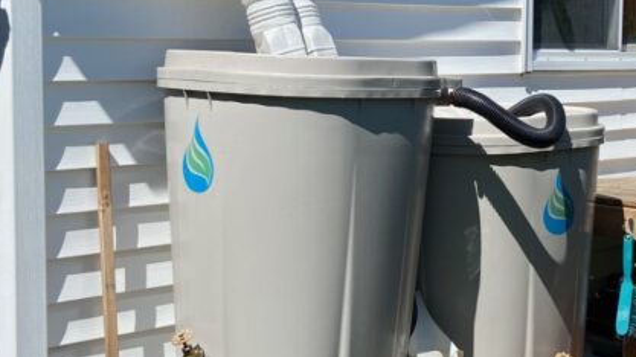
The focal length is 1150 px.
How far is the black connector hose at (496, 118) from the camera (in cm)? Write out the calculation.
Opposite edges: (438, 106), (566, 119)
Real size ≈ 38.3 cm
Size in the image = sqrt((566 - 438)^2 + (119 - 106)^2) = 129 px
Distance from the camera = focal length * real size / size in the image = 1150 * 38.3 / 129 = 341.4 cm
